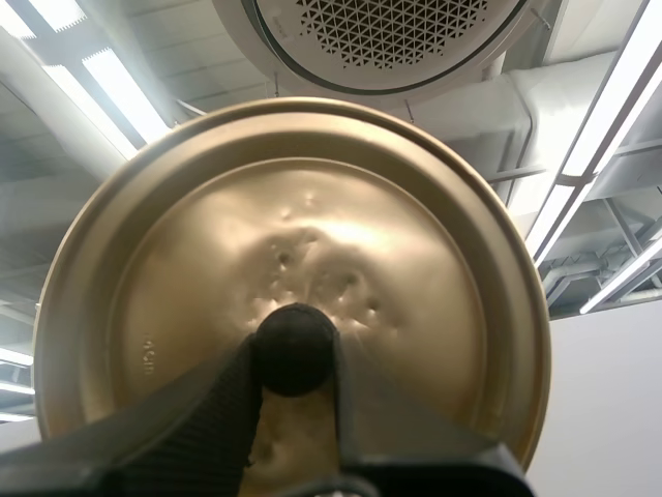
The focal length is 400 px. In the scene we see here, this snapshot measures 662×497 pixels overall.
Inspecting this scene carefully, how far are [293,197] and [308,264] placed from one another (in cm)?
2.6

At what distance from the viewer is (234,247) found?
5.67 inches

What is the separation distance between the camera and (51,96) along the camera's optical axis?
1.563 meters

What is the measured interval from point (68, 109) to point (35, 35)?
0.443m

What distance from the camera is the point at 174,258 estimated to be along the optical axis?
0.473 feet

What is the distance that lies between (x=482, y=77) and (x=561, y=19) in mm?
350

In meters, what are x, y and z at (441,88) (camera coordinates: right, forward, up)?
(0.340, 1.328, 0.526)

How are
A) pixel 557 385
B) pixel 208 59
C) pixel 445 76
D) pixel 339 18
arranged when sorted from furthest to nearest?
pixel 208 59, pixel 445 76, pixel 339 18, pixel 557 385

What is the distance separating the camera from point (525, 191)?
6.773ft

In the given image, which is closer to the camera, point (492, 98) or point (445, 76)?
point (445, 76)

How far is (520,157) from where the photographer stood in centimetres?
181.4

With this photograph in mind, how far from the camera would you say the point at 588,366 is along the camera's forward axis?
1.287 ft

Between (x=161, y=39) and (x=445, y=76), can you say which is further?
(x=161, y=39)

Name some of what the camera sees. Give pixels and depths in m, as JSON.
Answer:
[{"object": "lid", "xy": [414, 238], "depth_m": 0.148}]

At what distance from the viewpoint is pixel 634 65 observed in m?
1.157

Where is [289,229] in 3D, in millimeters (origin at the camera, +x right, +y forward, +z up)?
(-18, 145, 6)

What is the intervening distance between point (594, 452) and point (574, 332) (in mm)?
112

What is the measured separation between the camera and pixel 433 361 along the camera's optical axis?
0.142 meters
